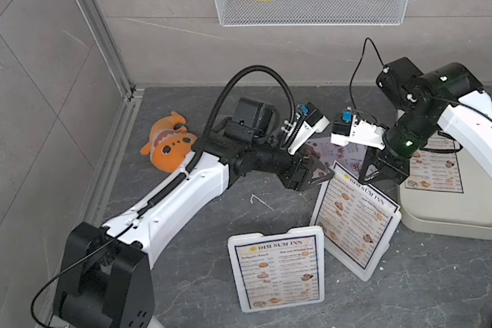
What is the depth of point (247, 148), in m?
0.63
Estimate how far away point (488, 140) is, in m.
0.53
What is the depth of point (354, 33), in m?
1.14
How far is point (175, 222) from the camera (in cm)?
51.9
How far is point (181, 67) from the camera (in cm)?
122.7
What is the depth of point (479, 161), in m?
0.55
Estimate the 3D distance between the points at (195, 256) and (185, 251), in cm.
2.6
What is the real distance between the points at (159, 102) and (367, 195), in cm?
71.7
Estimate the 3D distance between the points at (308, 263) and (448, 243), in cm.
35.4
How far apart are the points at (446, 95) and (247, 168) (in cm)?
31.3
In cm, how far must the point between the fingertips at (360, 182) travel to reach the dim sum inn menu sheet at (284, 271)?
21.9
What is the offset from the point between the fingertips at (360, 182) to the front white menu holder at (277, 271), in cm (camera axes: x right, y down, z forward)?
-15.3, 16.6, 0.6
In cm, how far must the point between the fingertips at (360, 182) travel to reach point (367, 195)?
3.0
